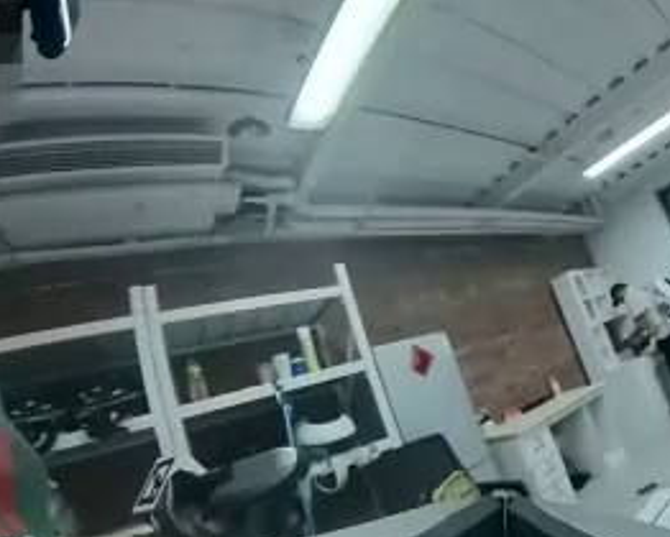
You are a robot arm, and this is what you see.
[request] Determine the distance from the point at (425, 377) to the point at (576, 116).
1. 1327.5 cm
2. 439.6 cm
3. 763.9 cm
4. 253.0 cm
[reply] 4
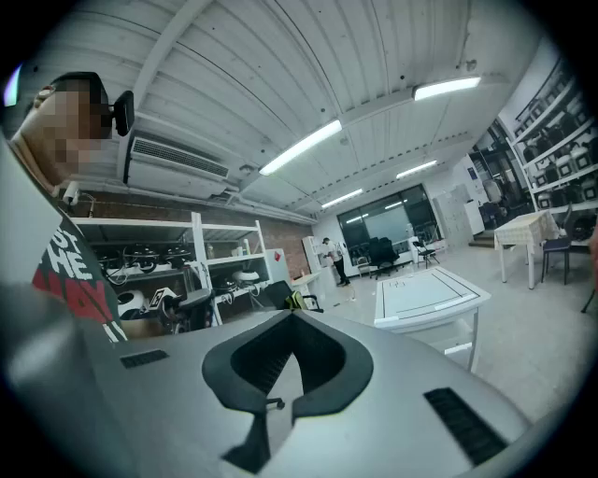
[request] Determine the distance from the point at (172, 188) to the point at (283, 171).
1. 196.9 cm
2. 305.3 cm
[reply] 1
